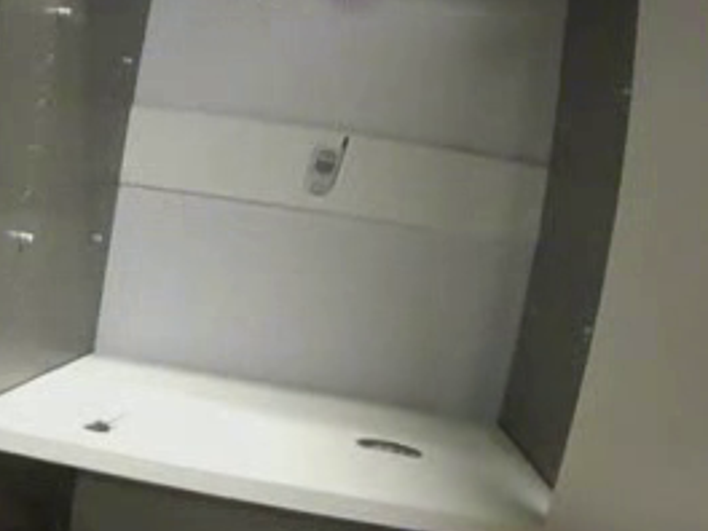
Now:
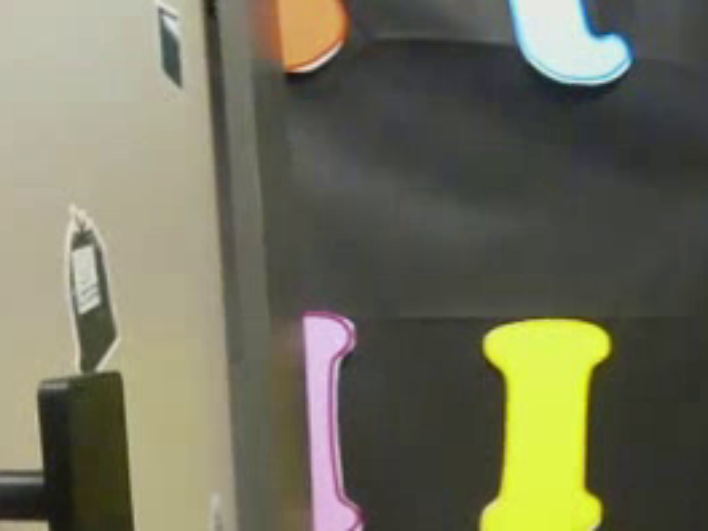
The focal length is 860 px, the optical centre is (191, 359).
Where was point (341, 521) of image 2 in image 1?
hidden
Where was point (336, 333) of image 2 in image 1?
hidden
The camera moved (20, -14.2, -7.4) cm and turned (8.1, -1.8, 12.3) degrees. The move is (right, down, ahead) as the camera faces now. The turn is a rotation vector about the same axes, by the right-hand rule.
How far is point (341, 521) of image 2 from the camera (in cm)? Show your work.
In image 1: hidden, so can't triangulate
Estimated depth: about 96.4 cm
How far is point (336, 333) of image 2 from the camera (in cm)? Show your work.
In image 1: hidden, so can't triangulate
Estimated depth: about 96.6 cm
